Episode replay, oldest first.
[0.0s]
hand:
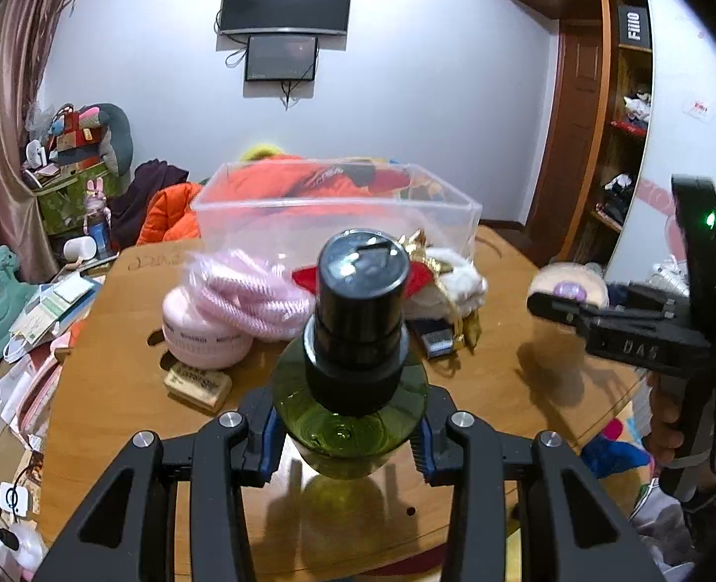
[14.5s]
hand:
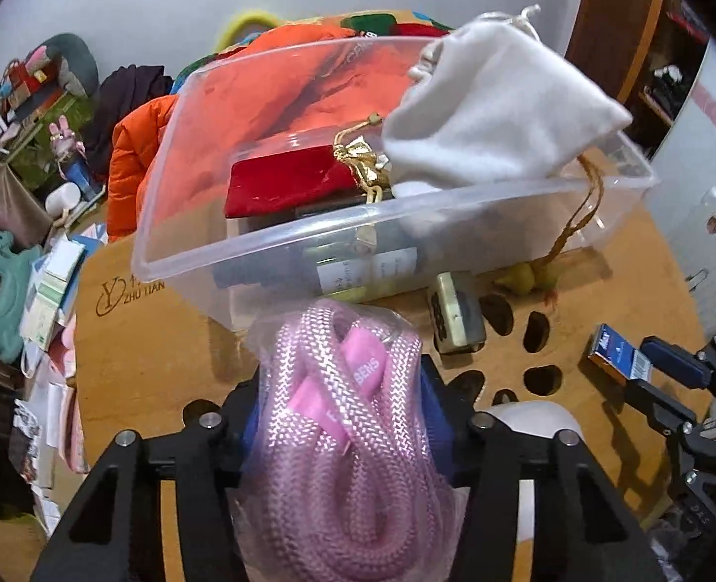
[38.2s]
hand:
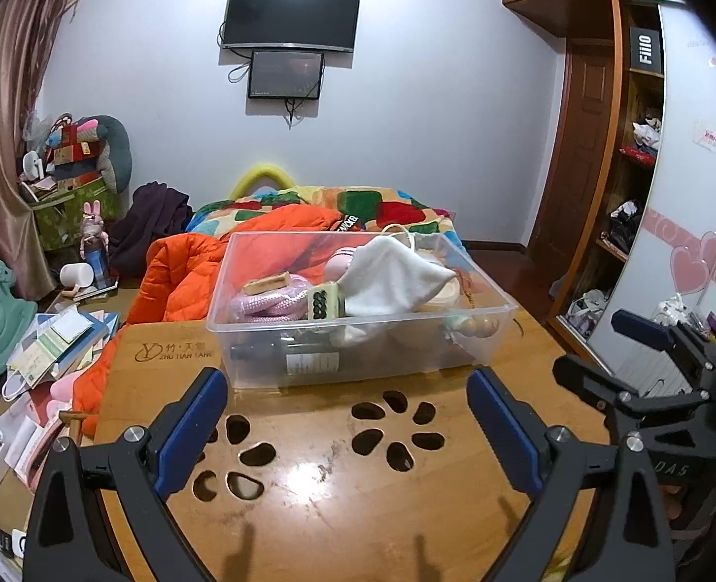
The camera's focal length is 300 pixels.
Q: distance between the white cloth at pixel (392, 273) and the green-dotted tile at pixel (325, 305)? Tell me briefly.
6.0 centimeters
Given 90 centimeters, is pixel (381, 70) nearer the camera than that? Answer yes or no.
No
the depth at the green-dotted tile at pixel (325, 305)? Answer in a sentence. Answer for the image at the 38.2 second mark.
I'd say 24.3 centimeters.
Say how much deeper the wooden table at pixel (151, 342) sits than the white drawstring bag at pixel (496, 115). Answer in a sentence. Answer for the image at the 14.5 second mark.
The wooden table at pixel (151, 342) sits 5.2 centimeters further back.
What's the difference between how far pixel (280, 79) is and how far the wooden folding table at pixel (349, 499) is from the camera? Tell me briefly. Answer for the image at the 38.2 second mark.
Roughly 112.1 centimeters.
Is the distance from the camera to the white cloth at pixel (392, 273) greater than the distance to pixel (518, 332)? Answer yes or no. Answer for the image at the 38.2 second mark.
No
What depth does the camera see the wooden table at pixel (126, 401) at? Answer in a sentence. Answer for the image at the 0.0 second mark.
It's about 14.3 centimeters away.
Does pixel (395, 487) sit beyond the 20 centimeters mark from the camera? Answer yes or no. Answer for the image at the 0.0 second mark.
No
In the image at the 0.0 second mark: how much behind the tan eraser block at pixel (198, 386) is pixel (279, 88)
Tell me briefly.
126.7 centimeters farther.
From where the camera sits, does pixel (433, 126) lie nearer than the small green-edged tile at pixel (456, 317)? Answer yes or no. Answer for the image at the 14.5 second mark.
Yes
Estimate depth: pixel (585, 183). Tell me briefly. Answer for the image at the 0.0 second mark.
Roughly 111.2 centimeters from the viewpoint.
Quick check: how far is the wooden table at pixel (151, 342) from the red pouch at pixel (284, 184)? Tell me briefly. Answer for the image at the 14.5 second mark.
Looks like 11.6 centimeters.
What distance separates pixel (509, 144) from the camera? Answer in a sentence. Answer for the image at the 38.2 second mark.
It's about 188.5 centimeters away.
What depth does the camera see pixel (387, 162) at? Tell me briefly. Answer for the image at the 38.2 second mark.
Estimated at 179.9 centimeters.
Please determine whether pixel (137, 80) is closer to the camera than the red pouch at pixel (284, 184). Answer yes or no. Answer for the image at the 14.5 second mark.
No
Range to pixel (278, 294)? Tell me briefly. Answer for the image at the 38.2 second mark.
Approximately 23.7 centimeters.
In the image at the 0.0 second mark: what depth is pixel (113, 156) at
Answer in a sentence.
I'd say 116.5 centimeters.
